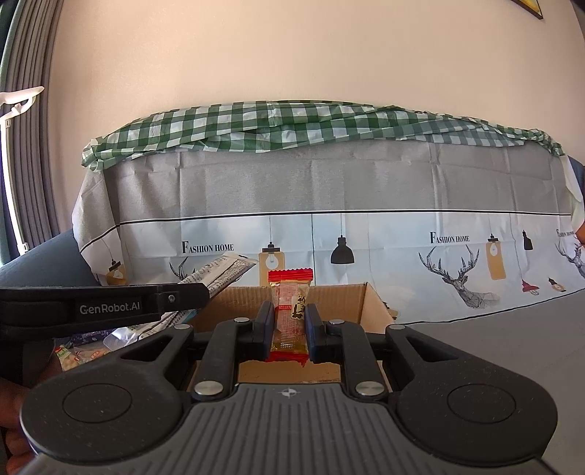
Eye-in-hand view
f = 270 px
Input: How far back from the lens is the point at [138, 51]?
A: 0.649 metres
B: 0.436 metres
Output: A
Input: depth from camera for the point at [453, 72]
A: 0.668 metres
B: 0.396 metres
C: 0.235 metres
Output: A
Input: Check whether the distance from the camera to the point at [214, 412] is below 0.071 metres.
A: Yes
B: No
Output: A
Input: Depth reading at the point at [155, 275]?
A: 0.624 metres
B: 0.362 metres
C: 0.211 metres
D: 0.122 metres
Output: A
Input: What's the 3D distance the point at [345, 23] to the point at [453, 72]?
A: 0.399 metres
B: 0.773 metres
Output: A
Input: Tell me the distance between the camera and the point at [345, 23].
A: 1.239 metres
B: 0.641 metres
C: 0.172 metres
D: 0.332 metres
Output: B
Input: How far does the camera sit from the point at [411, 230]?
A: 0.941 metres
B: 0.429 metres
C: 0.636 metres
Output: C
